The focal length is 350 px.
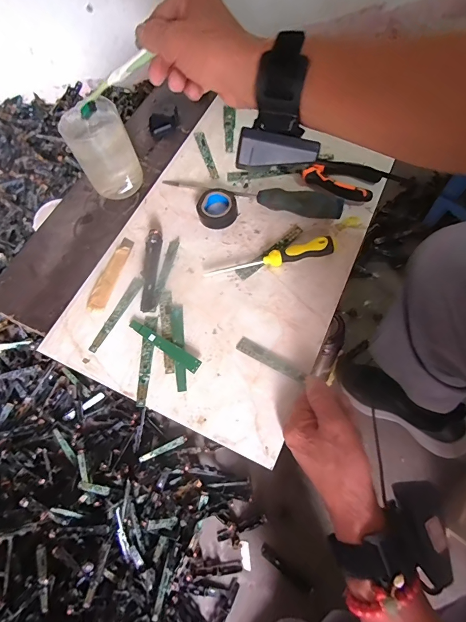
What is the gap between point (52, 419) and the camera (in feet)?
2.63

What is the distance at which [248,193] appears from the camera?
461 millimetres

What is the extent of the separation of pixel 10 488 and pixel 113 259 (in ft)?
1.90

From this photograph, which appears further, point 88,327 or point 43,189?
point 43,189

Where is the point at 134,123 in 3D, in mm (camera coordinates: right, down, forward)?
(-159, -300, 568)

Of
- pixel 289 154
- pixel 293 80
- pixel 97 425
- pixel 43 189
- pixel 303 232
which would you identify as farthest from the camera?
pixel 43 189

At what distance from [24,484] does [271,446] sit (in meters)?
0.63

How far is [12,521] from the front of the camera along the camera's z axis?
26.38 inches

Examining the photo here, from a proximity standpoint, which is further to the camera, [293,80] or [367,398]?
[367,398]

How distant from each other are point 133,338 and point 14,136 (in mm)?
1082

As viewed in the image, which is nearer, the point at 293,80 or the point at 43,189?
the point at 293,80

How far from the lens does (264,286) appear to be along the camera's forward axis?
0.42m

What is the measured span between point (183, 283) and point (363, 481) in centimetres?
27.4

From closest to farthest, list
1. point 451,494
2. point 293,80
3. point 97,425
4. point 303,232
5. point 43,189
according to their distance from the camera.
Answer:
point 293,80, point 303,232, point 451,494, point 97,425, point 43,189

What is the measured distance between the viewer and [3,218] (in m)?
1.05

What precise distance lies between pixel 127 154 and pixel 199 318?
0.818ft

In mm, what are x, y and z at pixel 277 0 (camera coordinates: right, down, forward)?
(134, -928, 1056)

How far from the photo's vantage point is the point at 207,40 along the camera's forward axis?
27.6cm

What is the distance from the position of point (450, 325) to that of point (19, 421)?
0.86 m

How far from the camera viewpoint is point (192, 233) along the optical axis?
0.46 m

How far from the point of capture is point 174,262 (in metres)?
0.44

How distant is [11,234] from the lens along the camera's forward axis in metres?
1.03

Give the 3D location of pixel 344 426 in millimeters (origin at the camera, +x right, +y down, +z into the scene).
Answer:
(94, 97, 297)
